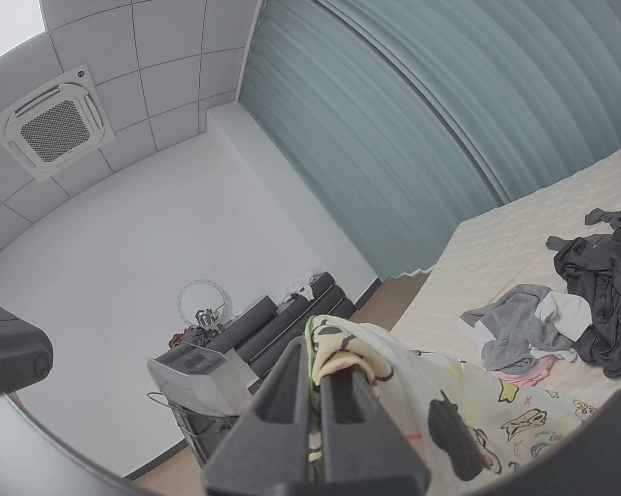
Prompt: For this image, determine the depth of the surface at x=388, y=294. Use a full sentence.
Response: The surface at x=388, y=294 has a depth from the camera of 2.211 m.

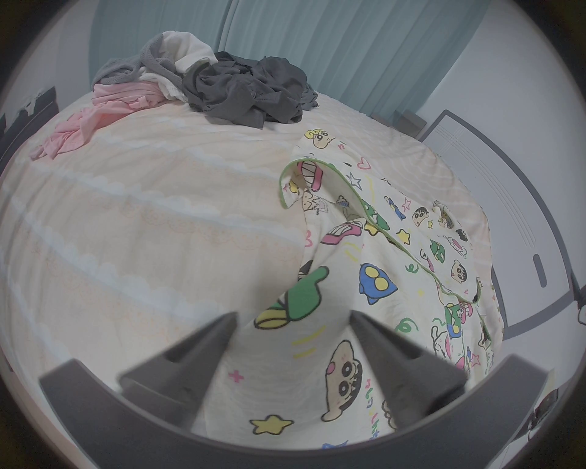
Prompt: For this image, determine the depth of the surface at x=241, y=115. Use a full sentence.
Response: The surface at x=241, y=115 has a depth from the camera of 0.204 m.

